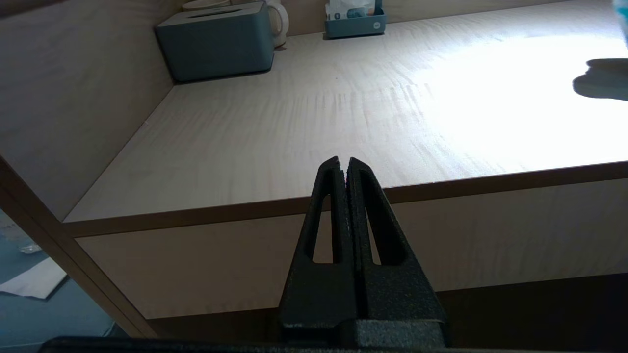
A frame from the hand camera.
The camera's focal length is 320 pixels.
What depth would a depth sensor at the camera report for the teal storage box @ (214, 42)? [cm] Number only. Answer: 49.3
